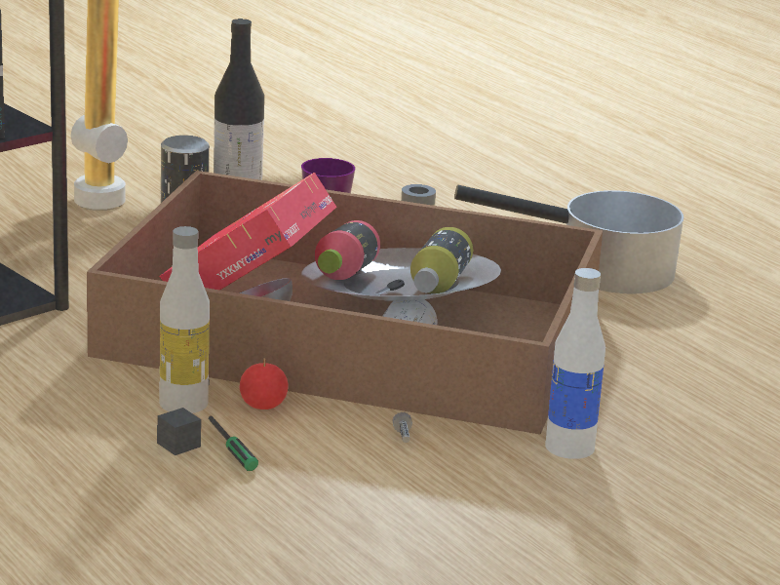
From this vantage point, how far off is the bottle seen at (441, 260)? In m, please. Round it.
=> 2.5 m
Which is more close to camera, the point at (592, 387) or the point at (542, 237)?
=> the point at (592, 387)
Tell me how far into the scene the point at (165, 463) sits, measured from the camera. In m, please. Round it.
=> 2.3 m
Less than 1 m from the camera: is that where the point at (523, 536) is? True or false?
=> false
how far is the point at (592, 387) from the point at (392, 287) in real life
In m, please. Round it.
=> 0.4 m
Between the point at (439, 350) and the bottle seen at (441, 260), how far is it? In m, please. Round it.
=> 0.2 m
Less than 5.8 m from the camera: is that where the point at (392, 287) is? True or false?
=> true
